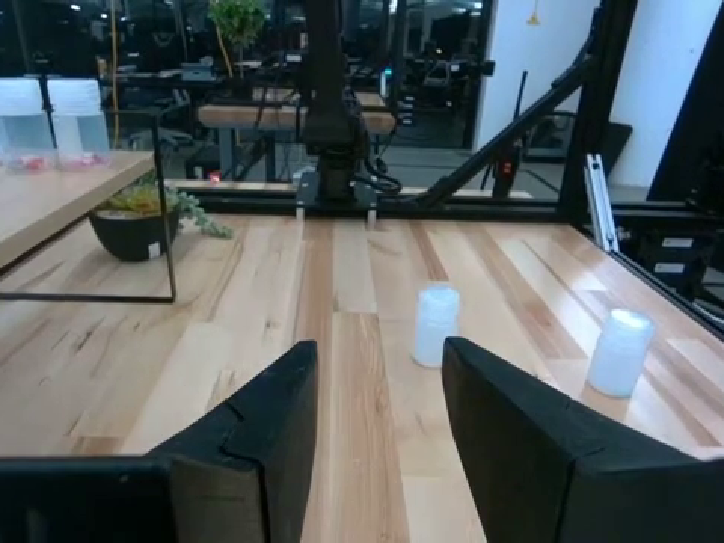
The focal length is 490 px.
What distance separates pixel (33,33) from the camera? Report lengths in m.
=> 3.535 meters
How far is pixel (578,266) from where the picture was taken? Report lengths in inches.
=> 24.9 inches
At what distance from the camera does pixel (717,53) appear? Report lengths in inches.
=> 67.0 inches
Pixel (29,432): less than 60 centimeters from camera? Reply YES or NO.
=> YES
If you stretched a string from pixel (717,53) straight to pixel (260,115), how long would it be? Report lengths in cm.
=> 166.1 centimeters
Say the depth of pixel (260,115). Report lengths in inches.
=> 80.7 inches
